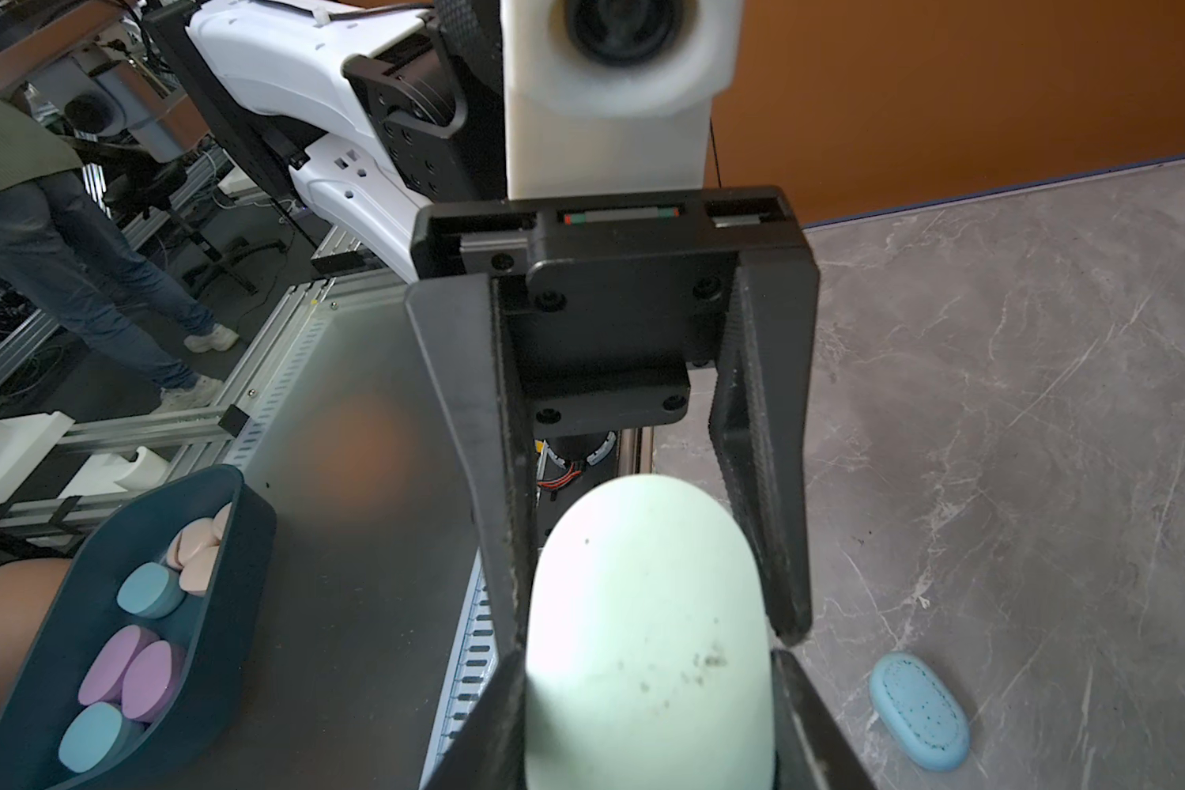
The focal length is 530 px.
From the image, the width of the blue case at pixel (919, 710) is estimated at 4.0 cm.
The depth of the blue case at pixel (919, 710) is 30.3 cm.
